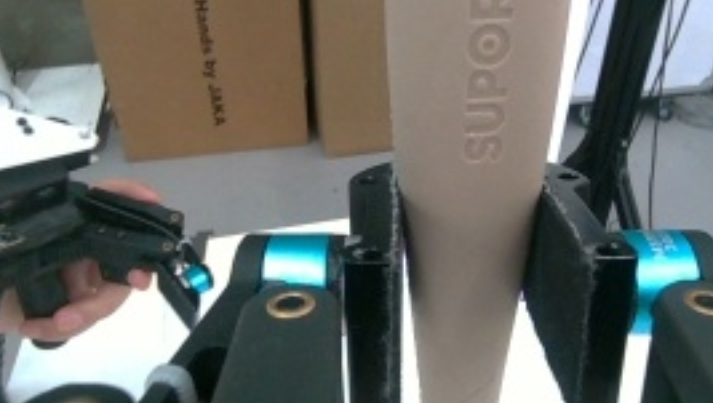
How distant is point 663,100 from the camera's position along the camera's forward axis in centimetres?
242.4

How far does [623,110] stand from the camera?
1339mm

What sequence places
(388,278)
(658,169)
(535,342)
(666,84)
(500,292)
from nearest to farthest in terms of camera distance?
(388,278) < (500,292) < (535,342) < (658,169) < (666,84)

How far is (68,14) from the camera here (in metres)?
2.489

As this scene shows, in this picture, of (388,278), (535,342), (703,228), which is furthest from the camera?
(703,228)

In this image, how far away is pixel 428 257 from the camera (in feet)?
0.333

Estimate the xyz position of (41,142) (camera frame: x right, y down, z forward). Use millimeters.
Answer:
(-148, -28, 286)

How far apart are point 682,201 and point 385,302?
2067 mm

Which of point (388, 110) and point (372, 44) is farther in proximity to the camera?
point (388, 110)

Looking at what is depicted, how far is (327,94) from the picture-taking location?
193.3cm

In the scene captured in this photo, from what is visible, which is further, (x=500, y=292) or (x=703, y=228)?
(x=703, y=228)

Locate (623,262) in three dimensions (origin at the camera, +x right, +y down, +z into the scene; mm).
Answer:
(35, 8, 73)

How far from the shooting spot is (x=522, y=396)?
0.461 meters

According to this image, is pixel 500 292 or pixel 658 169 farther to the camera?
pixel 658 169

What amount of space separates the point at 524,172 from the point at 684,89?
8.921ft

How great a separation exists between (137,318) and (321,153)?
155.6cm

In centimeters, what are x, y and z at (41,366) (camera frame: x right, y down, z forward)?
(-26.9, 14.2, 52.3)

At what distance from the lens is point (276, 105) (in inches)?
80.07

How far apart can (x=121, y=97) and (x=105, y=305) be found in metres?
1.706

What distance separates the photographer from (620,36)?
1.259 metres

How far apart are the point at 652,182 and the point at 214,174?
4.916ft

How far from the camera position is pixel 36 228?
0.307m

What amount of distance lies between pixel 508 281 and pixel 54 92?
256.9 cm
